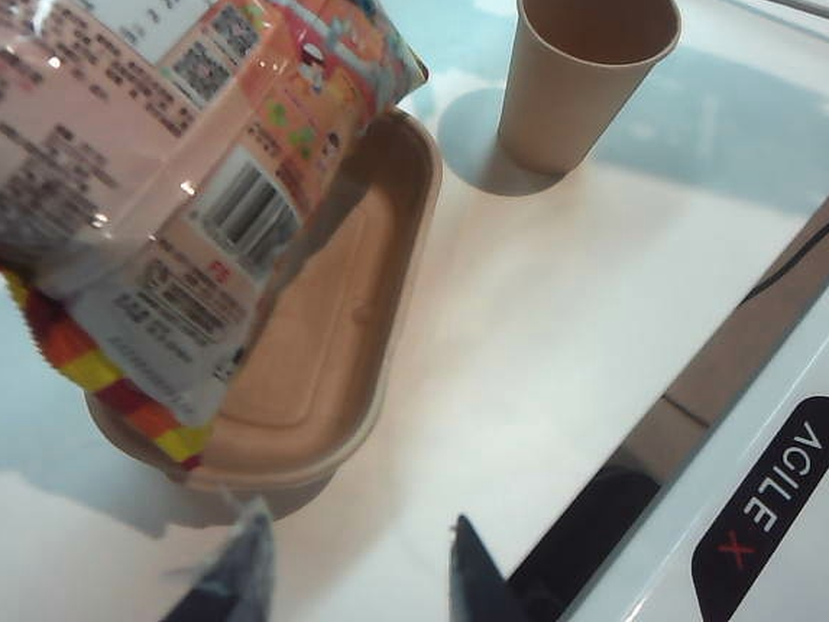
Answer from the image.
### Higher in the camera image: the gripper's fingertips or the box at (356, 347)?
In the camera image, the box at (356, 347) appears higher than the gripper's fingertips.

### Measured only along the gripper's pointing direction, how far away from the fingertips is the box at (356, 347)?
About 18.5 cm along the axis.

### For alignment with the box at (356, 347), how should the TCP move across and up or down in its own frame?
Move the gripper 2.4 cm to the left and 9.7 cm down.

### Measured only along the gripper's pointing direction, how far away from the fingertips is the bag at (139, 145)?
About 8.8 cm along the axis.

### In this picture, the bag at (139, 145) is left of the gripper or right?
Left, no doubt.

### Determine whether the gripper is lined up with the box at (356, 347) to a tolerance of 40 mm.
nope

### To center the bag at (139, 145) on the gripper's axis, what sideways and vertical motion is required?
The in-plane displacement from the gripper axis to the bag at (139, 145) amounts to 6.0 cm to the left and 3.0 cm up.

